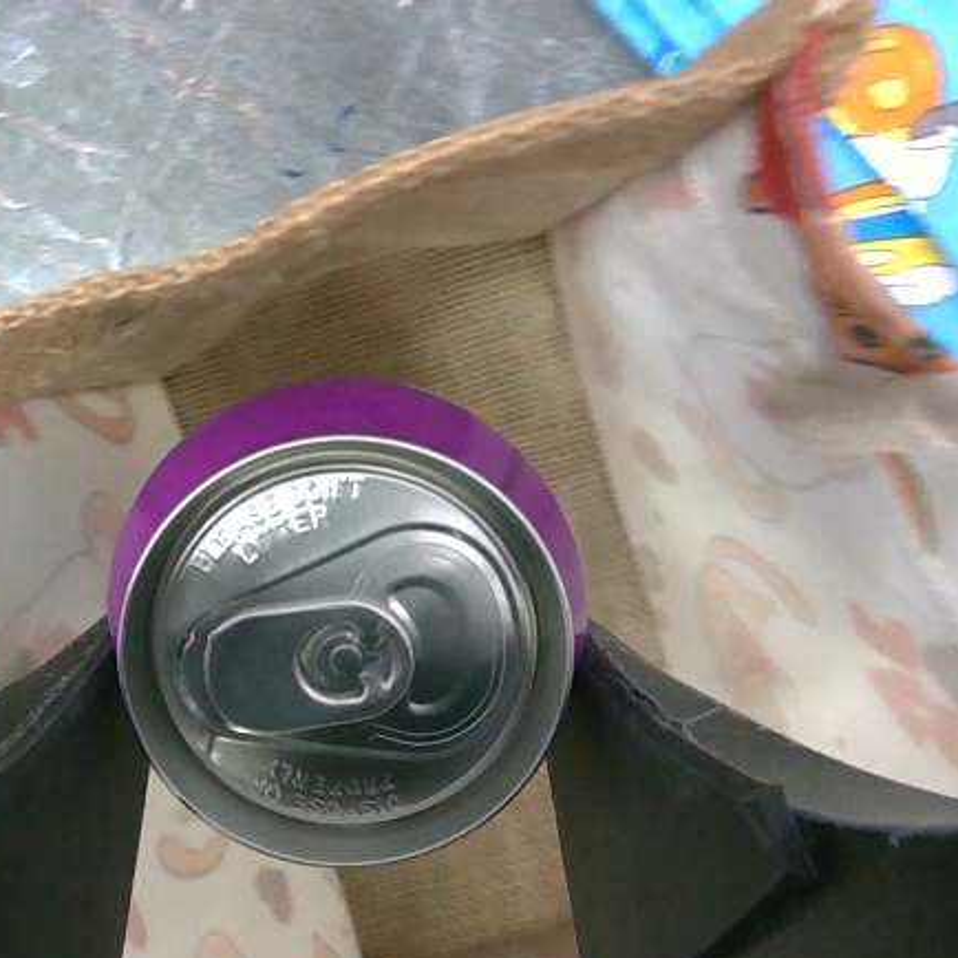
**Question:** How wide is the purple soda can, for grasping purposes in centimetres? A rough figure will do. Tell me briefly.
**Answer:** roughly 6 centimetres

